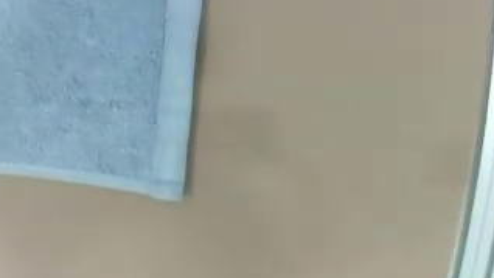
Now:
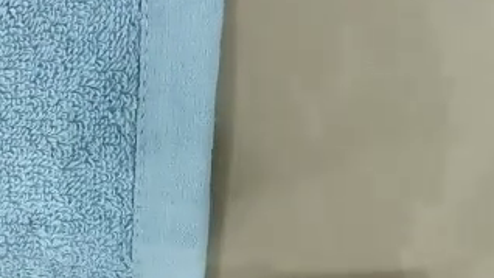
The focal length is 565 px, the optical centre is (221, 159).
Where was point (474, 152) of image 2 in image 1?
[325, 85]
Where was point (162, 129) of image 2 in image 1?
[177, 67]
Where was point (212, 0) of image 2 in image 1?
[200, 11]
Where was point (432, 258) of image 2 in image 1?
[306, 139]
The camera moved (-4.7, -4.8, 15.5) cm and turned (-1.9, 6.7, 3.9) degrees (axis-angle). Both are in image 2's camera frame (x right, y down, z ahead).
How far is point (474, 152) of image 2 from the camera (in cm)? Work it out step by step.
Match in image 1: (325, 85)
Lens distortion: too large to triangulate
Depth ≈ 13.2 cm
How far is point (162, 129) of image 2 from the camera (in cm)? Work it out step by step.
Match in image 1: (177, 67)
Lens distortion: small
Without the rotation = (177, 67) rotated by (1.9, -6.7, -3.9) degrees = (102, 51)
Parallax in y = 51 − 129 = -78 px
Pixels from centre = 51 − 159 = -108 px
Depth = (focal length × move down − pixels from centre × move ahead) / parallax = (565 × (-4.8) − (-108) × 15.5) / (-78) = (-2712 − (-1674)) / (-78) = -1038 / (-78) = 13.3 cm
